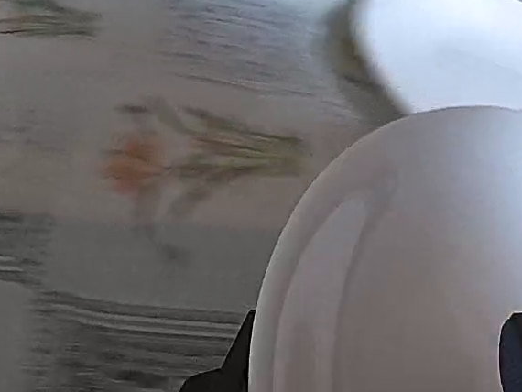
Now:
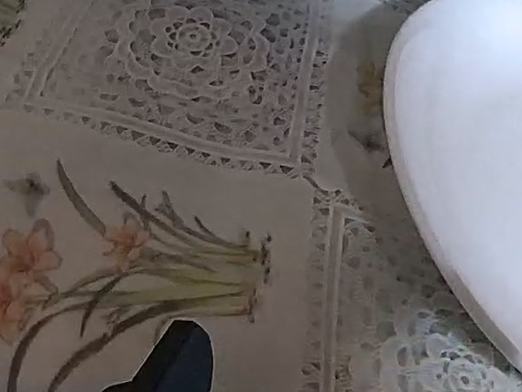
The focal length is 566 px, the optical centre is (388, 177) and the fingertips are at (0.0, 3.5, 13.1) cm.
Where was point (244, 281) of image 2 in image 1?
[289, 154]
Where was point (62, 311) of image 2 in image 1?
[169, 177]
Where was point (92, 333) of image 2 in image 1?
[192, 187]
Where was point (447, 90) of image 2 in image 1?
[405, 42]
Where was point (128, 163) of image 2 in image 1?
[199, 95]
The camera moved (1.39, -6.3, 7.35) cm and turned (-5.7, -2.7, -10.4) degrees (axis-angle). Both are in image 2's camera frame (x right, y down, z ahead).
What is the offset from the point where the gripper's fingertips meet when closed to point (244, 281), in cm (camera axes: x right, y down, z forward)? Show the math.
Match in image 1: (289, 154)
Lens distortion: small
With the camera's turn undone = (289, 154) rotated by (5.7, 2.7, 10.4) degrees = (326, 83)
Shift in y = 83 - 281 = -198 px
Pixels from centre = 83 - 177 = -94 px
Depth = (focal length × move down - pixels from centre × move ahead) / shift = (566 × (-6.3) - (-94) × 7.35) / (-198) = (-3565.8 - (-690.9)) / (-198) = -2874.9 / (-198) = 14.5 cm
Right of the camera ≈ -3.8 cm
Down from the camera ≈ 2.8 cm
Offset = (right, down, depth) - fingertips = (-3.8, 2.8, 14.5) - (0.0, 3.5, 13.1) = (-3.8, -0.7, 1.4) cm
If I closed now, would that point be between the fingertips? no
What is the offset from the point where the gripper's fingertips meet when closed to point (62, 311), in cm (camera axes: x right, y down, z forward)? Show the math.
Match in image 1: (169, 177)
Lens distortion: too large to triangulate
Depth by eye ≈ 11.5 cm
Right of the camera ≈ -7.7 cm
Down from the camera ≈ 3.2 cm
Offset = (right, down, depth) - fingertips = (-7.7, 3.2, 11.5) - (0.0, 3.5, 13.1) = (-7.7, -0.3, -1.6) cm
If I closed now, would that point be between the fingertips? no
